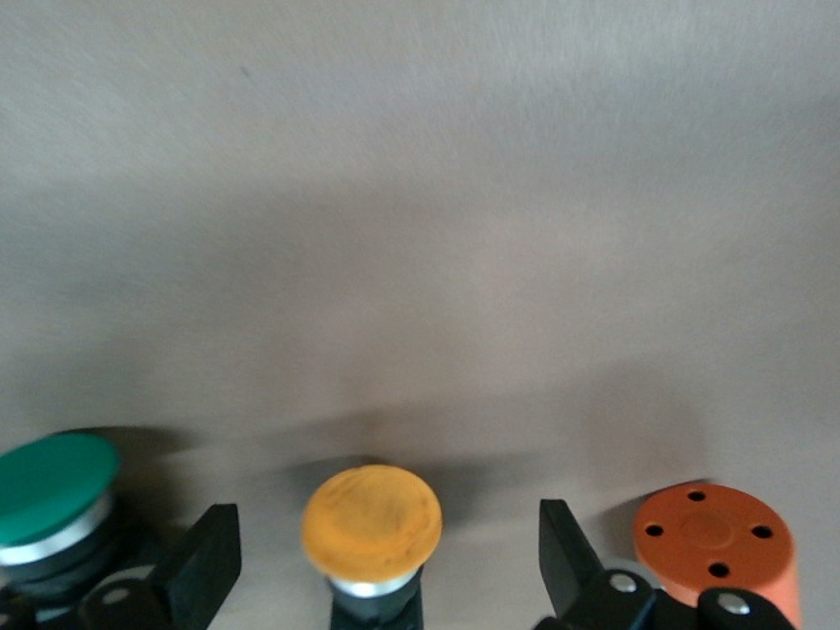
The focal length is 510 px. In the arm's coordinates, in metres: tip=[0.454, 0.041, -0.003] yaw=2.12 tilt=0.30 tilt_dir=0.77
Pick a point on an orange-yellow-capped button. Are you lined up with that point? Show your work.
Orange-yellow-capped button: pixel (372, 525)
Going straight down, the gripper lands at: (392, 512)
Offset right in the image ≈ -0.006 m
Offset up in the image ≈ 0.015 m, after correcting for the viewing angle (in raw pixels, the point is below the landing spot)
Image right, in the arm's axes = (cos(yaw), sin(yaw)) = (cos(2.12), sin(2.12)) = (-0.522, 0.853)
Image up, in the arm's axes = (-sin(yaw), cos(yaw)) = (-0.853, -0.522)
Move = offset right × image right + offset up × image up = -0.006 × (-0.522, 0.853) + 0.015 × (-0.853, -0.522) = (-0.010, -0.013) m
Goal = tip + move = (0.454, 0.041) + (-0.010, -0.013) = (0.444, 0.028) m
Distance to move = √((-0.010)² + (-0.013)²) = 0.016 m
Lined up (within 0.02 m)? 0.016 < 0.02, so yes
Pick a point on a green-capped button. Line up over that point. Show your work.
Green-capped button: pixel (54, 475)
Going straight down, the gripper lands at: (392, 512)
Offset right in the image ≈ -0.091 m
Offset up in the image ≈ 0.031 m
Image right, in the arm's axes = (cos(yaw), sin(yaw)) = (cos(2.12), sin(2.12)) = (-0.522, 0.853)
Image up, in the arm's axes = (-sin(yaw), cos(yaw)) = (-0.853, -0.522)
Move = offset right × image right + offset up × image up = -0.091 × (-0.522, 0.853) + 0.031 × (-0.853, -0.522) = (0.021, -0.094) m
Goal = tip + move = (0.454, 0.041) + (0.021, -0.094) = (0.475, -0.053) m
Distance to move = √(0.021² + (-0.094)²) = 0.096 m
Lined up already (within 0.02 m)? 0.096 ≥ 0.02, so no
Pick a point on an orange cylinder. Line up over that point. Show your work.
Orange cylinder: pixel (704, 537)
Going straight down, the gripper lands at: (392, 512)
Offset right in the image ≈ 0.099 m
Offset up in the image ≈ -0.008 m
Image right, in the arm's axes = (cos(yaw), sin(yaw)) = (cos(2.12), sin(2.12)) = (-0.522, 0.853)
Image up, in the arm's axes = (-sin(yaw), cos(yaw)) = (-0.853, -0.522)
Move = offset right × image right + offset up × image up = 0.099 × (-0.522, 0.853) + (-0.008) × (-0.853, -0.522) = (-0.045, 0.089) m
Goal = tip + move = (0.454, 0.041) + (-0.045, 0.089) = (0.409, 0.130) m
Distance to move = √((-0.045)² + 0.089²) = 0.100 m
Lined up already (within 0.02 m)? 0.100 ≥ 0.02, so no
